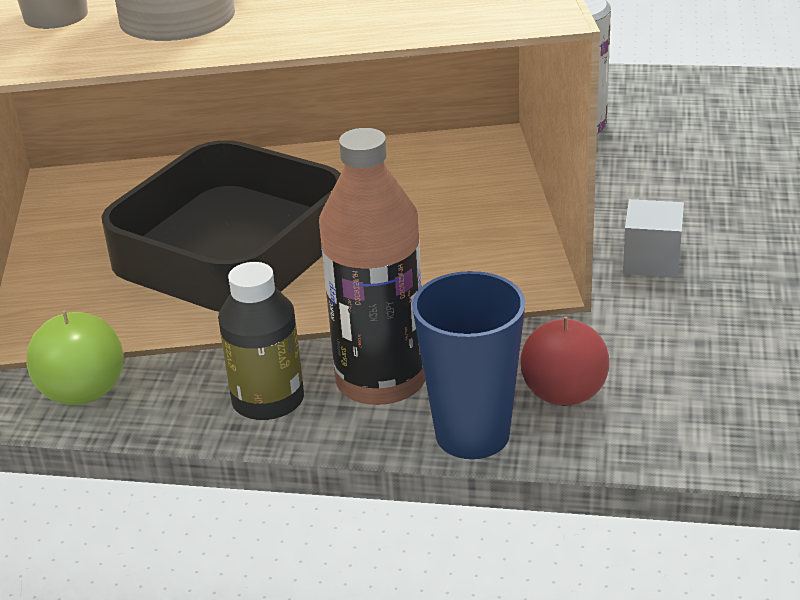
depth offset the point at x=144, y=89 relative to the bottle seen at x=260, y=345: 0.308 metres
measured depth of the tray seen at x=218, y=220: 1.180 metres
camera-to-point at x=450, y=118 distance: 1.290 metres
